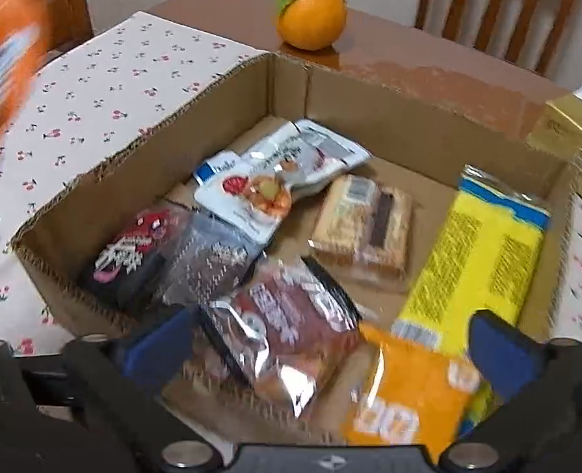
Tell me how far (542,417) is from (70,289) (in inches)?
7.77

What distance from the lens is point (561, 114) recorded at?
0.366 metres

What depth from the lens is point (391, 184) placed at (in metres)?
0.358

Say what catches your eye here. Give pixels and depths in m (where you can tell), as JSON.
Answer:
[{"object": "tabletop", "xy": [102, 94], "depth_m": 0.434}, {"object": "small orange packet", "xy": [414, 400], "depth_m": 0.205}, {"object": "small clear-and-red meat snack packet", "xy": [284, 335]}, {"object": "long yellow packet", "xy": [479, 257], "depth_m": 0.279}, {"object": "open brown cardboard box", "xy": [284, 101], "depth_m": 0.386}]

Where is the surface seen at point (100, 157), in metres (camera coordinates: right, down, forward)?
(-0.158, -0.062, 0.373)

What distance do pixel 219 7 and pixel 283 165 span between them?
1.233 ft

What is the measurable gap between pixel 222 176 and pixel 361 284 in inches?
4.50

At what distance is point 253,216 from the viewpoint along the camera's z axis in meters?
0.297

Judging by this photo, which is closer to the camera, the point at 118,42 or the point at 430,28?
the point at 118,42

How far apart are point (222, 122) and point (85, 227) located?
135 millimetres

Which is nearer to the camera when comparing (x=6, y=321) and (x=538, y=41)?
(x=6, y=321)

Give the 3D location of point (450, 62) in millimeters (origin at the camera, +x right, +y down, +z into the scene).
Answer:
(185, -202, 518)

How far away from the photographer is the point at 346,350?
25.0 cm

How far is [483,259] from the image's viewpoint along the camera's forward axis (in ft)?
0.913

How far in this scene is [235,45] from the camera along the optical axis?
1.643 feet

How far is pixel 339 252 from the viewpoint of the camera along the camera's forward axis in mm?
279

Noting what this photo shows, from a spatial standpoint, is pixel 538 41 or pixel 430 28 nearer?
pixel 538 41

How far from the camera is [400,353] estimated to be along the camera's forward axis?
0.709 feet
